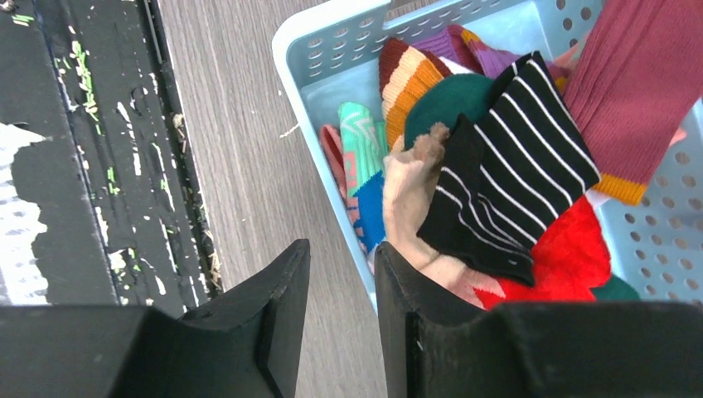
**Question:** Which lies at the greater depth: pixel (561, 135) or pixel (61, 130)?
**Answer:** pixel (61, 130)

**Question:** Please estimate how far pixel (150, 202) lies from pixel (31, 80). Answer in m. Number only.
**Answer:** 0.106

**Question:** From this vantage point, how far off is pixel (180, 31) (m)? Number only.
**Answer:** 0.244

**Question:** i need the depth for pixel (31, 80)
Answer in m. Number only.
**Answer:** 0.231

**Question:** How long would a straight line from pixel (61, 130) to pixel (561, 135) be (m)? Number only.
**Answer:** 0.311

